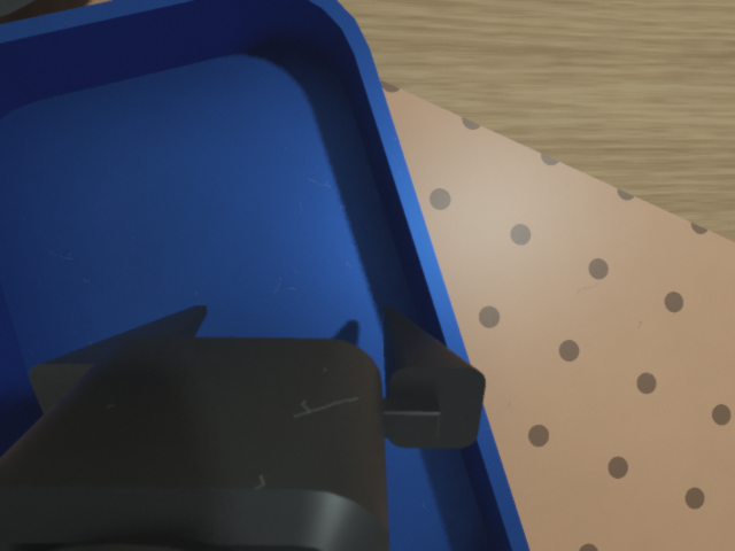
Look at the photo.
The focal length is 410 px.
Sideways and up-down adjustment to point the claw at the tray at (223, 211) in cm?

Shift it 3.4 cm left and 2.9 cm up.

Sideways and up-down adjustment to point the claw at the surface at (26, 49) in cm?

Shift it 9.1 cm left and 8.9 cm up.

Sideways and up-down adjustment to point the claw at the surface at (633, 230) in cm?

Shift it 15.5 cm right and 1.5 cm up.

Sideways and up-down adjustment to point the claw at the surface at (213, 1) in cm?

Shift it 2.8 cm left and 10.5 cm up.

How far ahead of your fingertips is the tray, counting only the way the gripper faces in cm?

3.4 cm.

